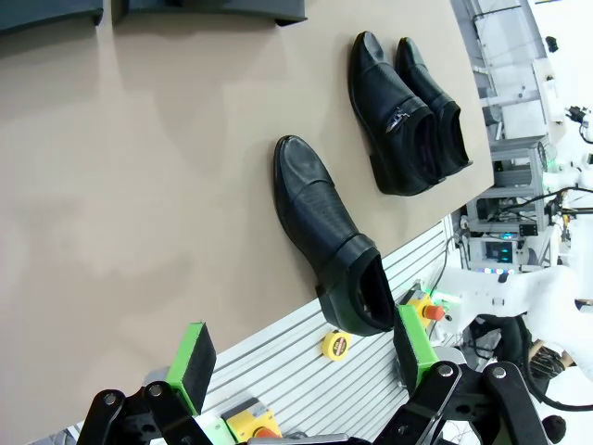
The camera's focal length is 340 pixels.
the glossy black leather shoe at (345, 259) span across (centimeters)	7.3
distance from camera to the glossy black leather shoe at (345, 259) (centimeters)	36.9
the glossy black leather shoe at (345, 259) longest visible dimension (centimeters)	26.3
